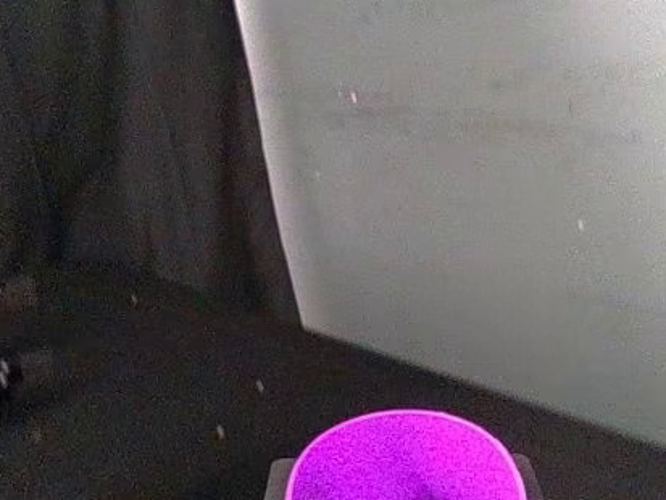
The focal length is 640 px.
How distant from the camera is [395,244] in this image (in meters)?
0.891

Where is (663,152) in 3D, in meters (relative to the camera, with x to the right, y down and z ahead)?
(0.327, -0.097, 0.613)

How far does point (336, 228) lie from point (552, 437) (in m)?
0.588

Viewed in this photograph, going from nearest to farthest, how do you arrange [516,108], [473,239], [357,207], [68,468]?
[68,468] → [516,108] → [473,239] → [357,207]

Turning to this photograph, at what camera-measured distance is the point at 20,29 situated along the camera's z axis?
798 mm

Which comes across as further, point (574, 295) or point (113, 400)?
point (574, 295)

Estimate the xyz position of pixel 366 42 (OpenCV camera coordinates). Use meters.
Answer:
(0.044, -0.267, 0.815)

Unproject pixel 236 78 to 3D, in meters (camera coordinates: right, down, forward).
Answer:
(-0.133, -0.238, 0.881)

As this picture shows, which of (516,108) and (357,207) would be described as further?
(357,207)

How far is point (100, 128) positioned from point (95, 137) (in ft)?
0.049

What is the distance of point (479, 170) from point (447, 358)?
284 millimetres

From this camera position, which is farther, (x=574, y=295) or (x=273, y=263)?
(x=273, y=263)

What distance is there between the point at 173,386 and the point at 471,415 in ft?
0.795

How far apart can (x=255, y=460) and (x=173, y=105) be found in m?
0.629

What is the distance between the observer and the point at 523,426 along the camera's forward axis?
0.428 meters

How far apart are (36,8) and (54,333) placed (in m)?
0.426

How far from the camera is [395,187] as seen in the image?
0.858m

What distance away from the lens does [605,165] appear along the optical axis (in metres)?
0.655

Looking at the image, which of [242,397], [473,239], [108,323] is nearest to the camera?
[242,397]

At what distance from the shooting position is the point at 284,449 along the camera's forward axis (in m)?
0.436

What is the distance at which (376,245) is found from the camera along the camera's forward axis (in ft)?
3.008

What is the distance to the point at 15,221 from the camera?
84.2cm

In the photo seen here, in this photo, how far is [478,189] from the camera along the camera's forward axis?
77.1 centimetres
